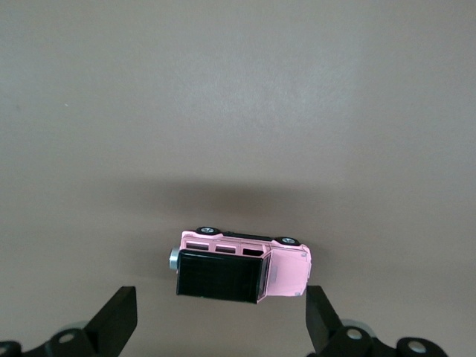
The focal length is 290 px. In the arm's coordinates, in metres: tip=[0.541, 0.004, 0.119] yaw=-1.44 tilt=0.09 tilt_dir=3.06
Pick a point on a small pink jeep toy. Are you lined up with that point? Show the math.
Small pink jeep toy: at (227, 265)
Where the gripper would land: (232, 222)
Gap right in the picture ≈ -0.003 m
Gap up in the picture ≈ -0.023 m
Picture right, in the arm's axes = (cos(yaw), sin(yaw)) = (cos(-1.44), sin(-1.44)) = (0.130, -0.991)
Picture up, in the arm's axes = (-sin(yaw), cos(yaw)) = (0.991, 0.130)
Move = gap right * picture right + gap up * picture up = -0.003 * (0.130, -0.991) + (-0.023) * (0.991, 0.130) = (-0.023, 0.000) m
Goal = tip + move = (0.541, 0.004) + (-0.023, 0.000) = (0.518, 0.004) m
Distance to move = sqrt((-0.023)^2 + 0.000^2) = 0.023 m
Lined up (within 0.02 m)? 0.023 >= 0.02, so no
